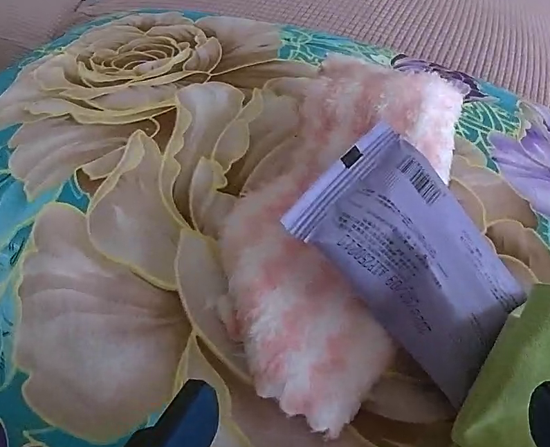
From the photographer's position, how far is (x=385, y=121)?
0.562 feet

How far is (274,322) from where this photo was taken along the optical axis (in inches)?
5.47

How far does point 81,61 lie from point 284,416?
0.975 ft

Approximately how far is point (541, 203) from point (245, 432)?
19.7cm

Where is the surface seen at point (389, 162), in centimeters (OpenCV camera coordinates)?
(3.9, -2.1, 14.1)

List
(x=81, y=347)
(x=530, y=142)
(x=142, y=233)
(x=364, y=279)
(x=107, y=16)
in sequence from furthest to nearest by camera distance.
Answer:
1. (x=107, y=16)
2. (x=530, y=142)
3. (x=142, y=233)
4. (x=81, y=347)
5. (x=364, y=279)

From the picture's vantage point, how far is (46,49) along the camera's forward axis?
1.073 ft

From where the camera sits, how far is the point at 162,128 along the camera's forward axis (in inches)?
9.25

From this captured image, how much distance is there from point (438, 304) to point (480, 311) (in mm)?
18

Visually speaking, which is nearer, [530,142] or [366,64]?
[366,64]

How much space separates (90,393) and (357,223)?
0.118 metres

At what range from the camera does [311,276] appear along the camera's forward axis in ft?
0.486

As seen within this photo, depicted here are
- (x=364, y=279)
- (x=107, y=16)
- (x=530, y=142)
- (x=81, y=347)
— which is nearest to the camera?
(x=364, y=279)

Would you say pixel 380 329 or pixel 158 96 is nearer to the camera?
pixel 380 329

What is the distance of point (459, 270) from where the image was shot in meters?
0.132

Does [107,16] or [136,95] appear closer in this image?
[136,95]

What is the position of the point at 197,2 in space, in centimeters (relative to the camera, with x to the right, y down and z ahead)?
(-9.0, -22.7, 39.5)

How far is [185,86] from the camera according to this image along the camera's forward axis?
0.868 ft

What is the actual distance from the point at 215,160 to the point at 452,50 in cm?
24.9

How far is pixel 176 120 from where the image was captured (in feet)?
0.788

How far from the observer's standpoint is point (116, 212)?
0.639 ft

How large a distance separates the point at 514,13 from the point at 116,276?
50.6 cm

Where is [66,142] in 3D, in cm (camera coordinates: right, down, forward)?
(-12.5, -4.9, 22.6)
